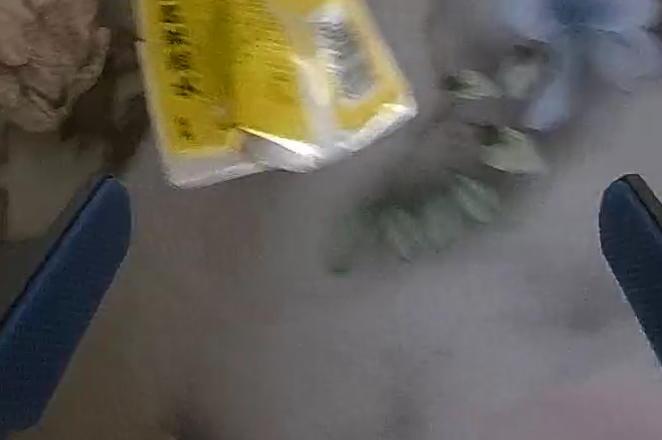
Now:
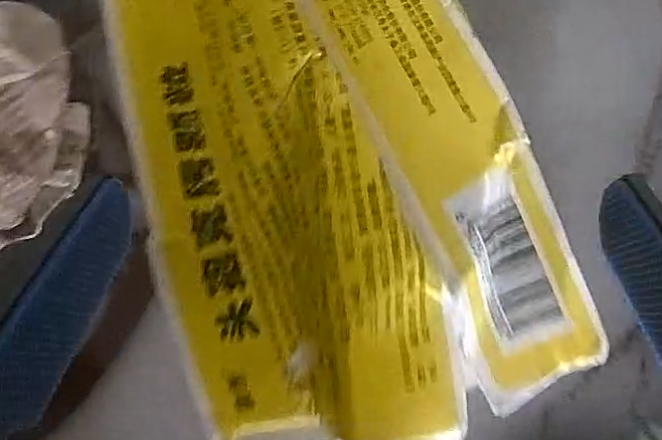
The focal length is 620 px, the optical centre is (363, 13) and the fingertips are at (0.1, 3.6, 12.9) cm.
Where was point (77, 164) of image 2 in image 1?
[99, 61]
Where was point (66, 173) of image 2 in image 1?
[91, 67]
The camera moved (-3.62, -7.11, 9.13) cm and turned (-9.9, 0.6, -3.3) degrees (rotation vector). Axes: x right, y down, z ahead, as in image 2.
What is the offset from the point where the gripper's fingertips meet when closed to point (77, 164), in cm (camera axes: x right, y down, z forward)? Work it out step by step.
In image 1: (99, 61)
Lens distortion: significant, but it mostly cancels in the depth
Without the rotation = (99, 61) rotated by (9.9, -0.6, 3.3) degrees = (91, -62)
Shift in y = -62 − 164 = -226 px
Pixels from centre = -62 − 13 = -75 px
Depth = (focal length × move down − pixels from centre × move ahead) ÷ shift = (620 × (-7.11) − (-75) × 9.13) ÷ (-226) = (-4408.2 − (-684.75)) ÷ (-226) = -3723.45 ÷ (-226) = 16.5 cm
Right of the camera ≈ -8.4 cm
Down from the camera ≈ 4.5 cm
Offset = (right, down, depth) − fingertips = (-8.4, 4.5, 16.5) − (0.1, 3.6, 12.9) = (-8.5, 0.9, 3.6) cm
Would the fingertips close on that exact spot? no
